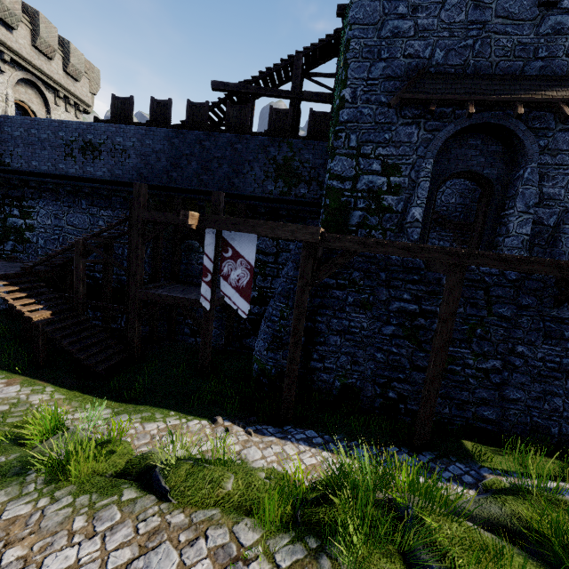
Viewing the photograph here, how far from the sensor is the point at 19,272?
37.7 feet

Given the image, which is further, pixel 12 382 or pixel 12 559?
pixel 12 382

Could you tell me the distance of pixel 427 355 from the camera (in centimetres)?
970

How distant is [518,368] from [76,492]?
11.9m

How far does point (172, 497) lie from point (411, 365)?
8.28 meters

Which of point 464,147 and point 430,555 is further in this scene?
point 464,147

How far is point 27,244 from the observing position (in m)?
15.4

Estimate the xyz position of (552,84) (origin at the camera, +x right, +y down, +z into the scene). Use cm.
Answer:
(810, -606, 859)

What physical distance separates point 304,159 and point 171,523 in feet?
41.3

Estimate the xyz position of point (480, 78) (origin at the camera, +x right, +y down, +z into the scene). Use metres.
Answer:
(6.24, -6.55, 9.05)

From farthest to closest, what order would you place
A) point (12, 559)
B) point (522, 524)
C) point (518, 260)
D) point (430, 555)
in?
point (518, 260), point (522, 524), point (12, 559), point (430, 555)

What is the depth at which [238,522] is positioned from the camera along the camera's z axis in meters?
3.65

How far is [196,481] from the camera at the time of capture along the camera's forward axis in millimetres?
4238

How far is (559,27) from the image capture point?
859cm

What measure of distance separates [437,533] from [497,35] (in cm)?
1305

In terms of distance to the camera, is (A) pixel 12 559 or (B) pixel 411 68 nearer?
(A) pixel 12 559

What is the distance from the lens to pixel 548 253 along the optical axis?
9.29 m

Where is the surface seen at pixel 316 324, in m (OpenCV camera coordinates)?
(1.18, 1.48, 10.38)

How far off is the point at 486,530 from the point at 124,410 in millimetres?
8885

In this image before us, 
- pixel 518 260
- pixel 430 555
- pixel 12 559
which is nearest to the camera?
pixel 430 555

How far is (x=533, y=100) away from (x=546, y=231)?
401 cm

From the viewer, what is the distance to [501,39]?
8922 millimetres

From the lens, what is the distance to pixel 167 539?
349cm
